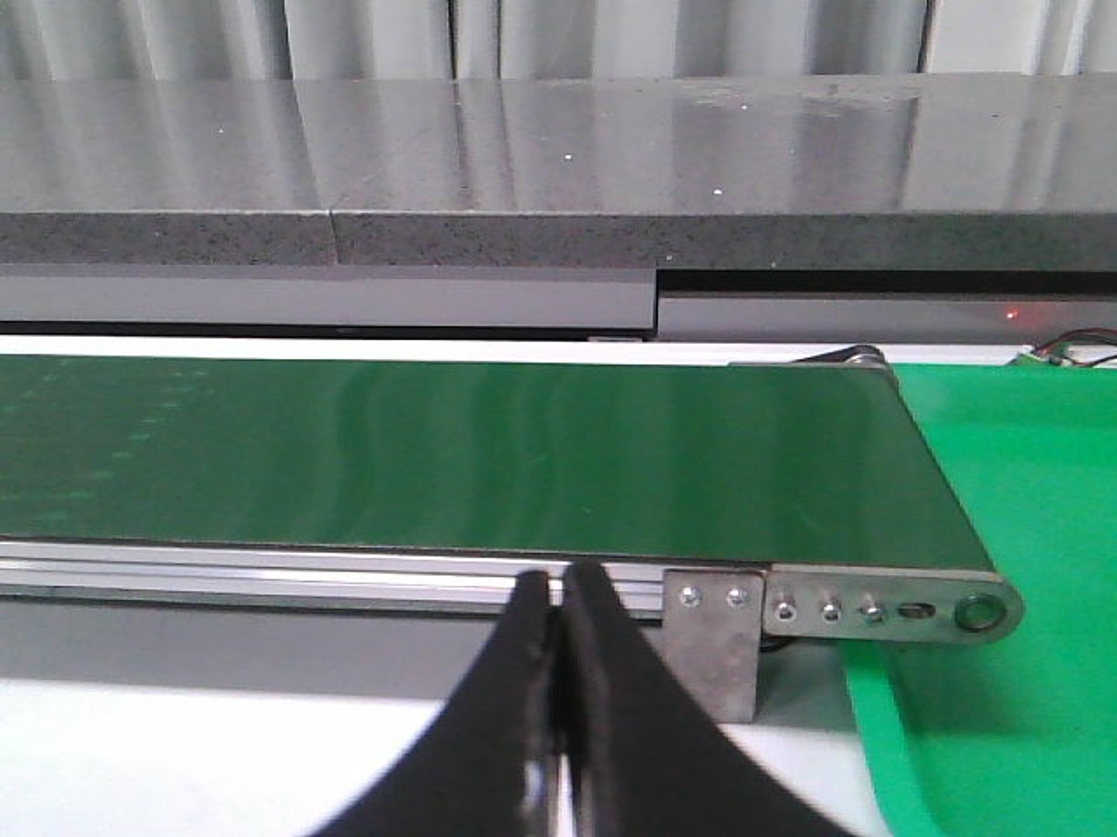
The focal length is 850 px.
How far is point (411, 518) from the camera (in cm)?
30.9
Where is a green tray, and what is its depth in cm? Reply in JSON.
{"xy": [990, 740], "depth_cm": 29.1}
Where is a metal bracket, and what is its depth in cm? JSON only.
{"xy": [711, 609], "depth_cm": 28.2}
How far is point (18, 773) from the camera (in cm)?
29.8
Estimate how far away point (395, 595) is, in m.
0.301
